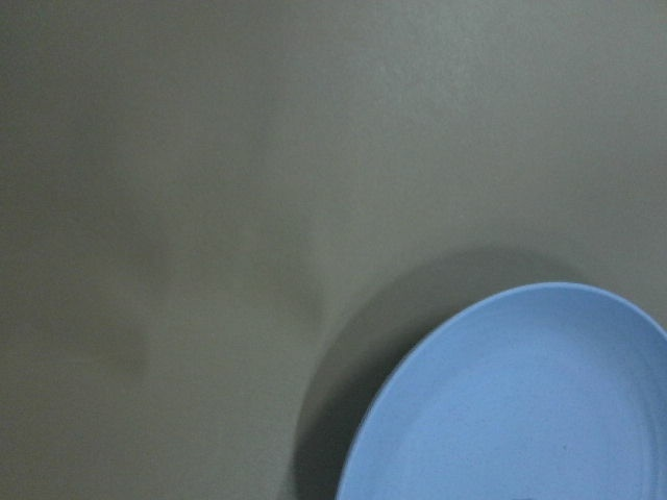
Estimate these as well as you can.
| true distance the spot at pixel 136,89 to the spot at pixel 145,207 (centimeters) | 4.9 |
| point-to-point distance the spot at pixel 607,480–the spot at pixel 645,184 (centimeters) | 17.1 |
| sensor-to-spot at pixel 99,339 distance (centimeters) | 19.6 |
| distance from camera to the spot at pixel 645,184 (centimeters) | 28.2 |
